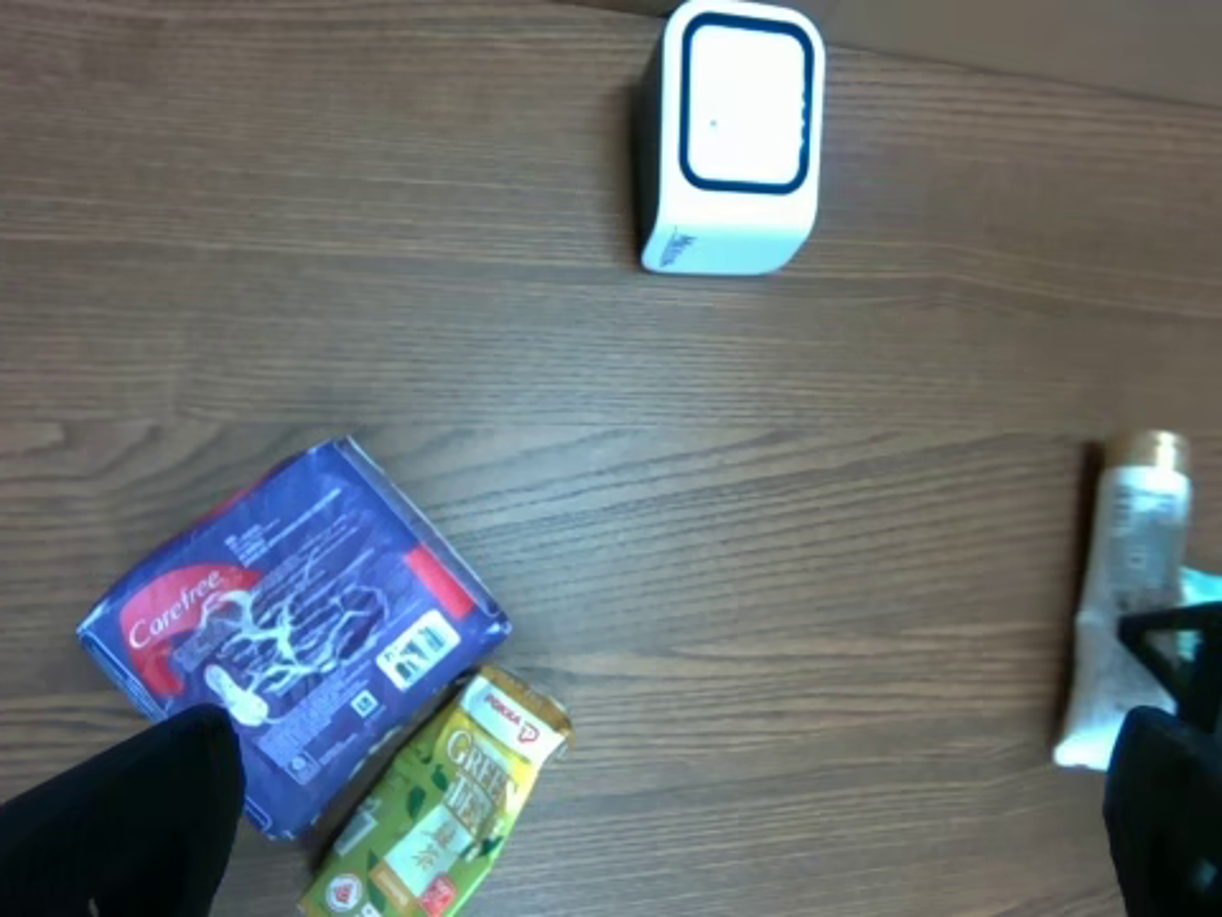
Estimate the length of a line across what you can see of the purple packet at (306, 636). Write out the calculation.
Actual size ≈ 12.1 cm
Edges: (196, 523), (397, 730)
Size in pixels = √((397 - 196)² + (730 - 523)²) = 289 px
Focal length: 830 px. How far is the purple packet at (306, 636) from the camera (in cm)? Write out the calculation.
Depth = focal length × actual size / size in pixels = 830 × 12.1 / 289 = 34.8 cm
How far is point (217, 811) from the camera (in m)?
0.087
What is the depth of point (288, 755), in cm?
33.8
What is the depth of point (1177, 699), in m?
0.441
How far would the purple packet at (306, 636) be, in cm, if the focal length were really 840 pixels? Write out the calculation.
Depth = focal length × actual size / size in pixels = 840 × 12.1 / 289 = 35.2 cm
